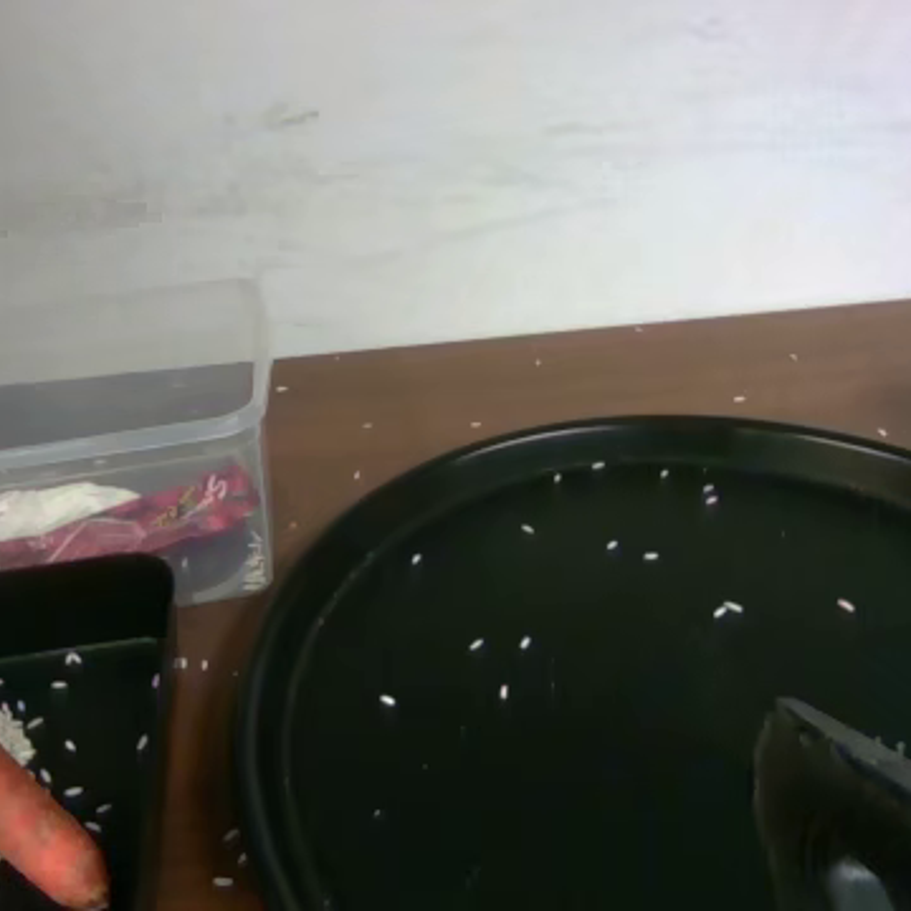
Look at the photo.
To reach the round black tray at (x=514, y=684), the hand has to go right.
The approach depth from the fingertips to the red wrapper at (x=183, y=514) is about 235 mm.
In camera coordinates, the round black tray at (x=514, y=684) has a depth of 316 mm.
